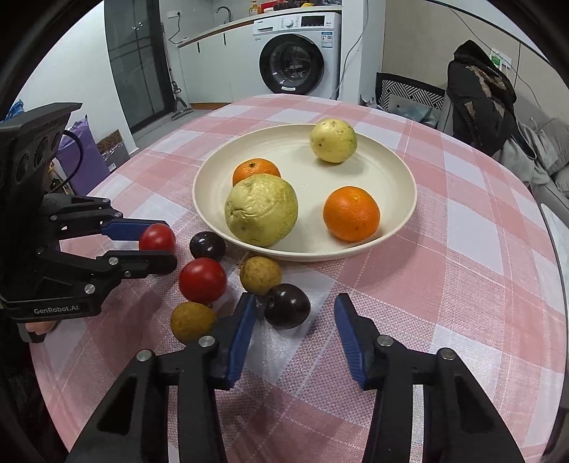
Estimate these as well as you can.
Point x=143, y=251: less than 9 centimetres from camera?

no

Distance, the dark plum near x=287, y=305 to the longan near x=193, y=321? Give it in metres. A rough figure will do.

approx. 0.05 metres

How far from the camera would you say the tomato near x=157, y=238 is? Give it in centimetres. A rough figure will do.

approx. 13 centimetres

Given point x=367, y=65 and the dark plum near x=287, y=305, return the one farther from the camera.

point x=367, y=65

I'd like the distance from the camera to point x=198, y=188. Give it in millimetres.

approx. 170 millimetres

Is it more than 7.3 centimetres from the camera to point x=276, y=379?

yes

